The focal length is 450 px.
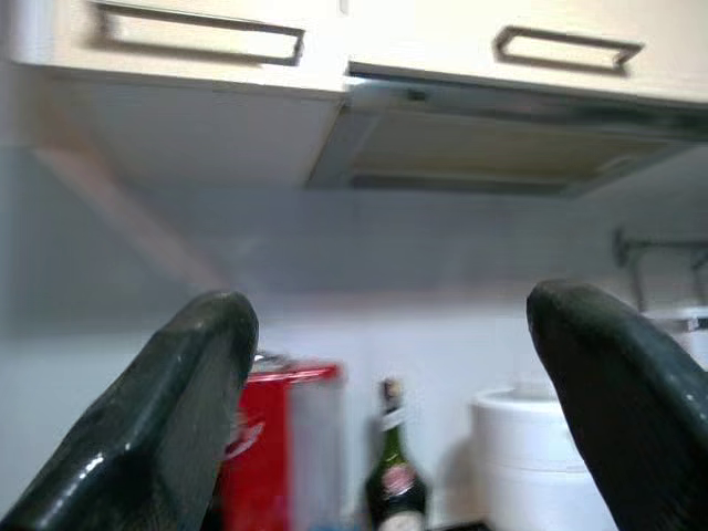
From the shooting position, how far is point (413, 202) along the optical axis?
32.74 inches

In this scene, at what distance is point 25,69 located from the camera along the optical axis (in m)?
0.388

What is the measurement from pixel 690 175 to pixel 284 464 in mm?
857

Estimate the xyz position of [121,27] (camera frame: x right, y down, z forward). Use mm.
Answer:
(-211, -212, 400)

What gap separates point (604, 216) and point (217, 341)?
3.302ft

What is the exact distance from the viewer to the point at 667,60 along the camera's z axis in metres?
0.573

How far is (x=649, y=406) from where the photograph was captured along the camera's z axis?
62 millimetres

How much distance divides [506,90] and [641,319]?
502mm

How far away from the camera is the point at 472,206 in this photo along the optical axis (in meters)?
0.854

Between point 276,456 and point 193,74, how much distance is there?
15.53 inches

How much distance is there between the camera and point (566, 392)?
0.085 meters

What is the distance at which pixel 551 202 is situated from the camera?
2.933ft

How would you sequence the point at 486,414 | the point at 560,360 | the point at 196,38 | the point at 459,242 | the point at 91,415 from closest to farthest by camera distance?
1. the point at 91,415
2. the point at 560,360
3. the point at 196,38
4. the point at 486,414
5. the point at 459,242

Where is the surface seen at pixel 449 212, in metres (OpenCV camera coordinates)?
(0.171, -0.096, 0.842)

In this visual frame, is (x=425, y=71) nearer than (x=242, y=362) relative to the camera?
No

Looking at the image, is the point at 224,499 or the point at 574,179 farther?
the point at 574,179

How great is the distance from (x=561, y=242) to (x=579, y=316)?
885mm

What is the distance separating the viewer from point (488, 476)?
0.591 m

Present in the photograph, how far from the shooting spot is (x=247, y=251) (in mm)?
763

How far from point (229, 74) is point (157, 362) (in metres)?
0.421

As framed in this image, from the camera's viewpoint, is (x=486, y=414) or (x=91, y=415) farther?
(x=486, y=414)

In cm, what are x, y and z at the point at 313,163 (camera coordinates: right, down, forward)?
(-6.6, -15.0, 67.0)

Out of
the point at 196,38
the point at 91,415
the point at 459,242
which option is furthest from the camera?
the point at 459,242
